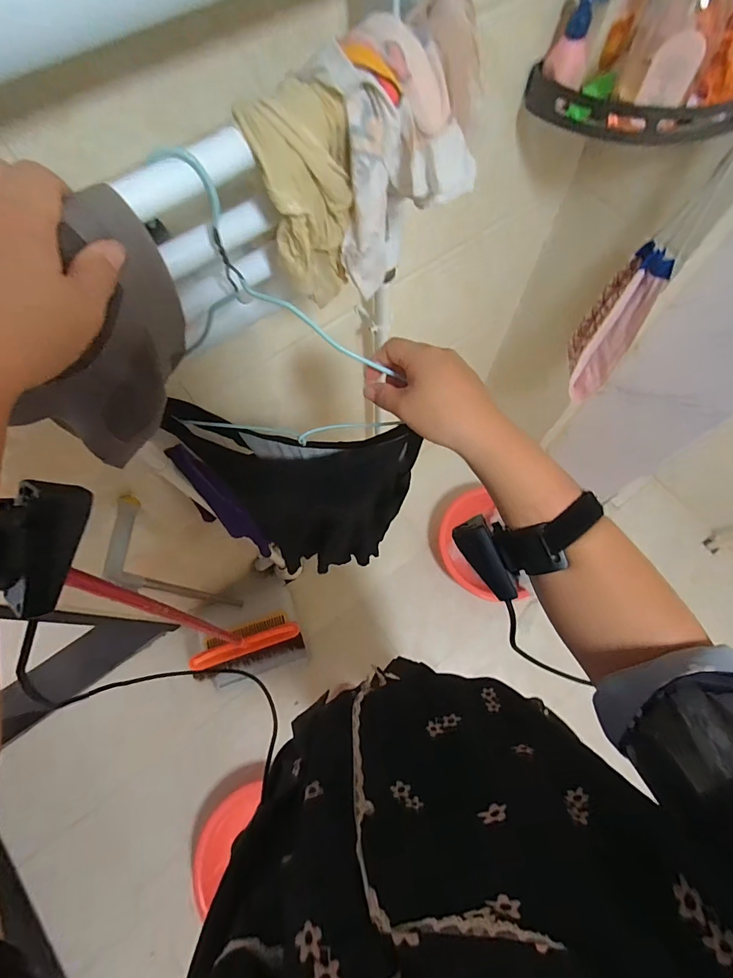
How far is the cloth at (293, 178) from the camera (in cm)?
31.5
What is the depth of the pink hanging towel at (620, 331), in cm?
84.6
